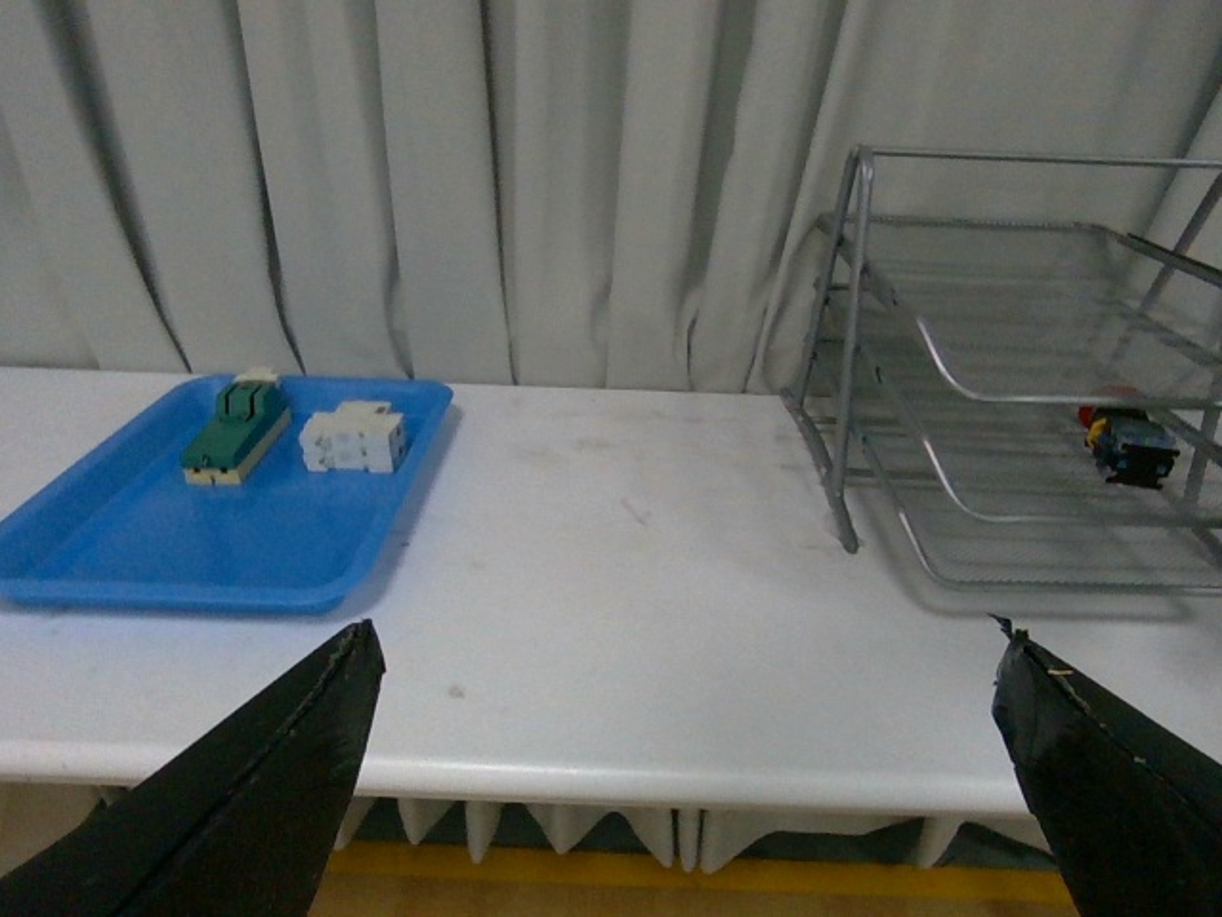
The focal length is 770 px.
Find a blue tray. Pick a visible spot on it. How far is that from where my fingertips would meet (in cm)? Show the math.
Where the fingertips would meet: at (677, 630), depth ≈ 10.2 cm
Blue tray: at (117, 535), depth ≈ 55.7 cm
Ahead = object depth - fingertip depth = 55.7 - 10.2 = 45.5 cm
Right of the fingertips ≈ -37.2 cm
Down from the fingertips ≈ 2.7 cm
Distance = √(ahead² + right² + down²) = √(45.5² + (-37.2)² + 2.7²) = 58.8 cm
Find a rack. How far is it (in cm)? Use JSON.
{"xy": [1062, 339], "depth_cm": 69.3}
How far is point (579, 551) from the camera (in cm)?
55.9
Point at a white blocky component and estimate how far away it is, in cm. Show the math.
Pixel: (354, 438)
Opposite edges: (300, 437), (405, 437)
Span in the image = 405 - 300 = 105 px
Physical span ≈ 8.4 cm
Depth = focal length · physical span / span in the image = 770 · 8.4 / 105 = 61.6 cm
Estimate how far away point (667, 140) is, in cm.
63.9
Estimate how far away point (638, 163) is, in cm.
65.1
